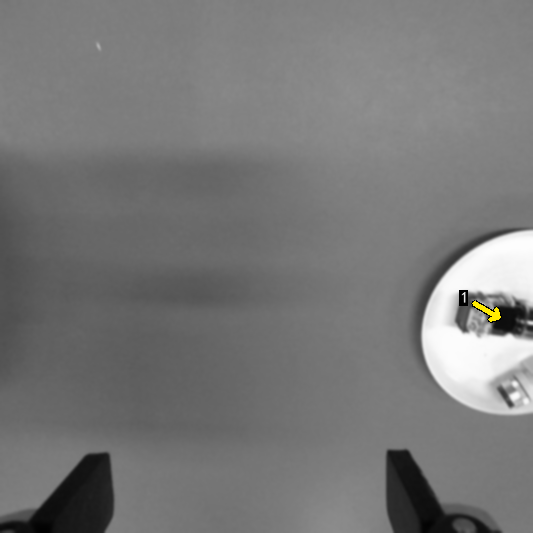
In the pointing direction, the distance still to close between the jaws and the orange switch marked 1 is 9.8 inches.
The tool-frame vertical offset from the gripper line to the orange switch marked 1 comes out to 0.3 inches up.
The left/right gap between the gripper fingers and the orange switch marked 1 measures 8.2 inches to the right.
